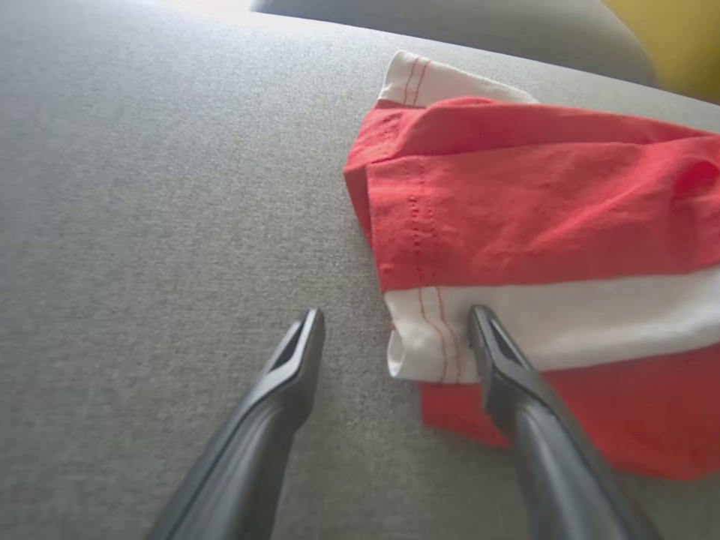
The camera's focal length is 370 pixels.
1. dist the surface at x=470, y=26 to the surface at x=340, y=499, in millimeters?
517
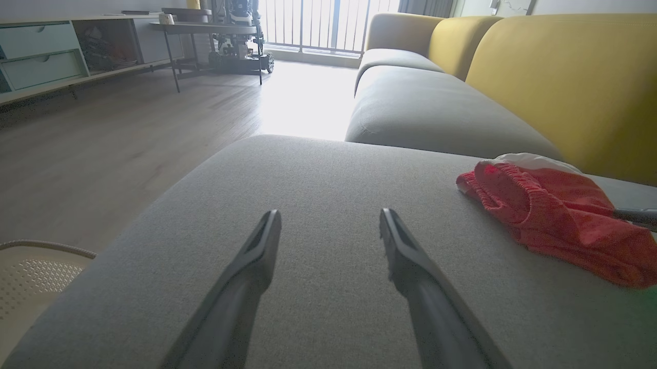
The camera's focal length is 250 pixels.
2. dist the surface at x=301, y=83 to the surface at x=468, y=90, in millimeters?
1516
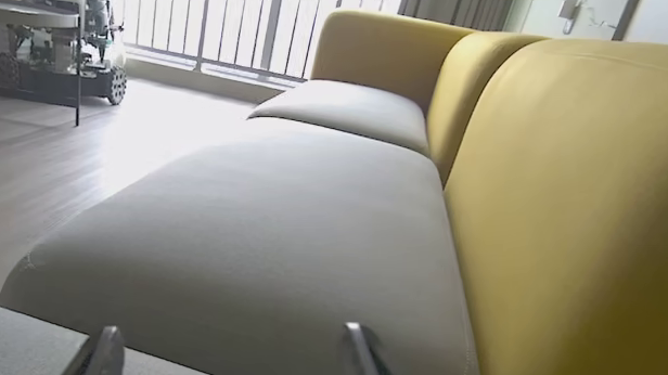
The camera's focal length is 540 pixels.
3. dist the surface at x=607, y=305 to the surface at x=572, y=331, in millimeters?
44
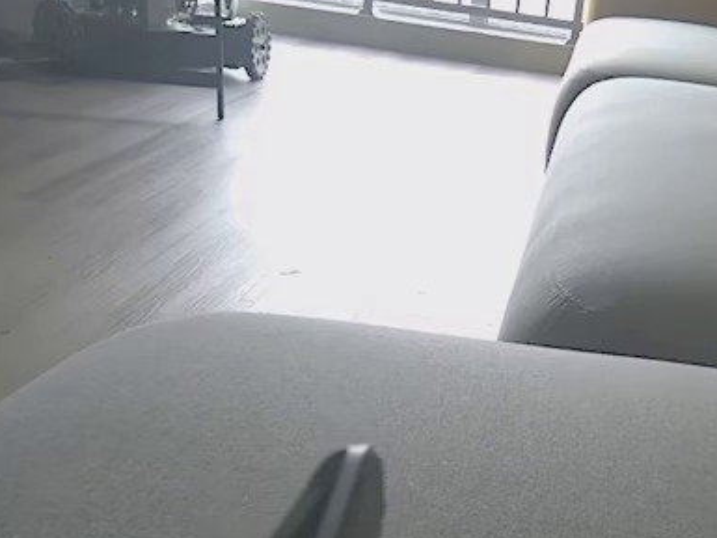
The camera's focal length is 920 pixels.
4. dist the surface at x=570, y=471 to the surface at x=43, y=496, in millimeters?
222
